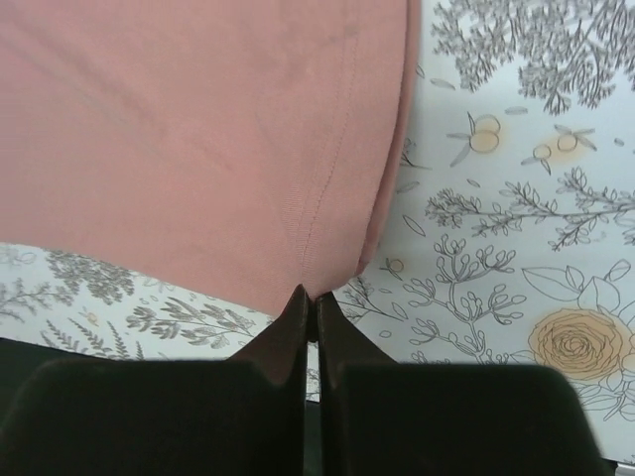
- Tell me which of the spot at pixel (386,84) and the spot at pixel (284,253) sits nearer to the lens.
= spot at pixel (386,84)
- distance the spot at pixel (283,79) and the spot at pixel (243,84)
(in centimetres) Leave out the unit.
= 2.1
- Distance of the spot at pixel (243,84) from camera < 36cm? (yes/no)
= yes
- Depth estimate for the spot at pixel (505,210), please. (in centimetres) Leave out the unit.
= 16.7
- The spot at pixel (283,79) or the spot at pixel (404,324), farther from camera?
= spot at pixel (404,324)
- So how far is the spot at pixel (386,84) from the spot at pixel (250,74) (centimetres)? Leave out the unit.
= 6.5
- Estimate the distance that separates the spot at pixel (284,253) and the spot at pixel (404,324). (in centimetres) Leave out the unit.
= 7.3
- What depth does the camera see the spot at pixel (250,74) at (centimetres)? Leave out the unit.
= 18.1
